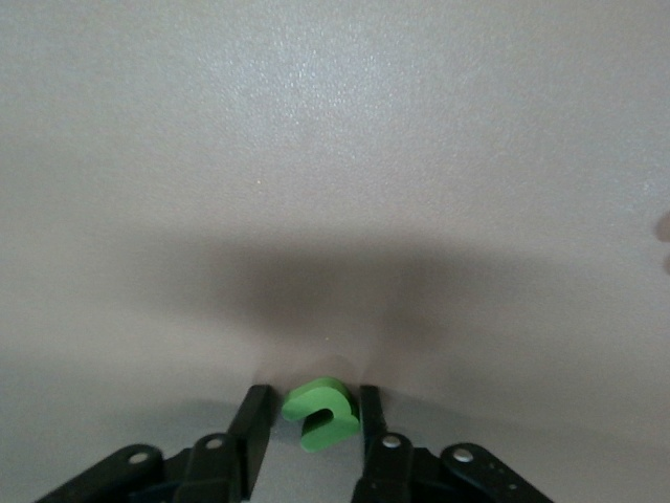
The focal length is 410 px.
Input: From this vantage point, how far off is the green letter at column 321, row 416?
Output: 15.4 centimetres
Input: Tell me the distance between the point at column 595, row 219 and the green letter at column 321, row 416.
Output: 12.2 centimetres
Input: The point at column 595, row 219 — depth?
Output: 14.1 centimetres
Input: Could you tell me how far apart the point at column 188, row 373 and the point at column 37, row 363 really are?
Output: 5.8 centimetres
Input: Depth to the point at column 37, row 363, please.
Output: 15.3 centimetres
